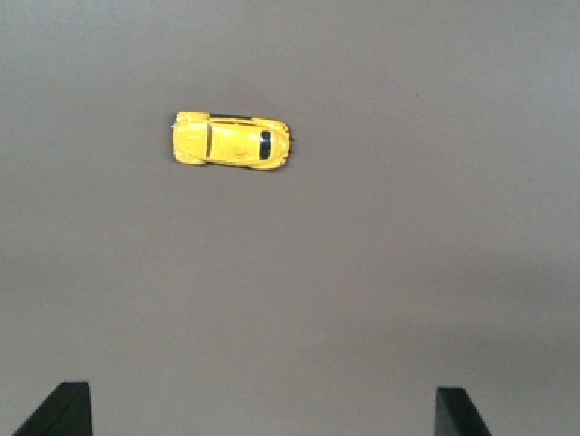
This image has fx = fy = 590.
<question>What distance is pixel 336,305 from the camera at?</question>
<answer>0.576 meters</answer>
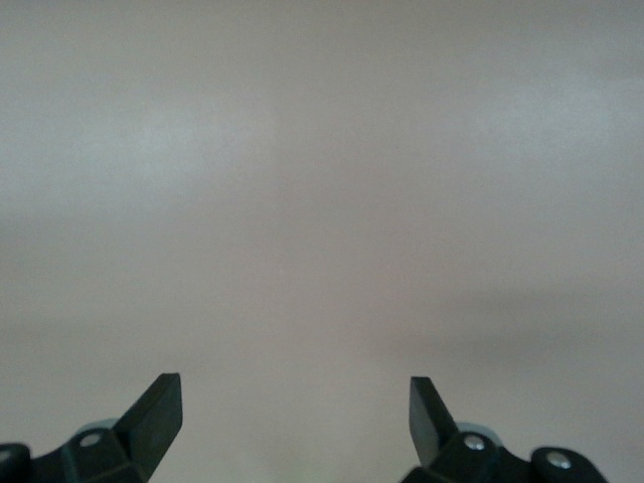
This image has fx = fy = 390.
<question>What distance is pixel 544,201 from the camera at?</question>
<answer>0.549 meters</answer>
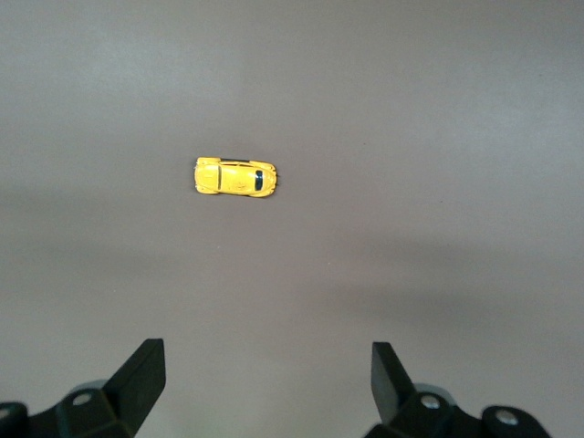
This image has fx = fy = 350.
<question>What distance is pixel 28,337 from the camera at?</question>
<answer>0.531 meters</answer>
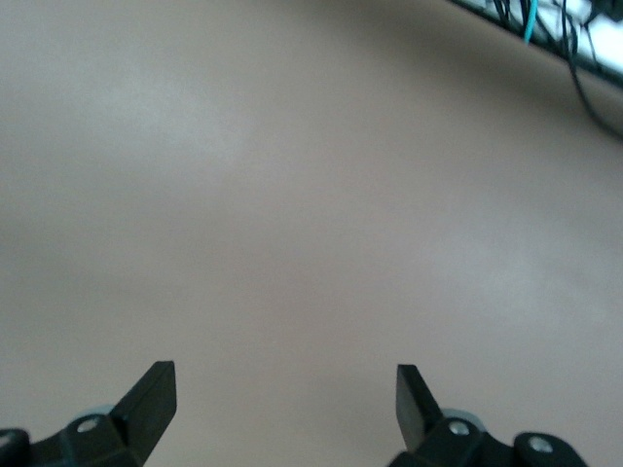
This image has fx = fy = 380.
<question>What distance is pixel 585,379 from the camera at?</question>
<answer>0.523 meters</answer>
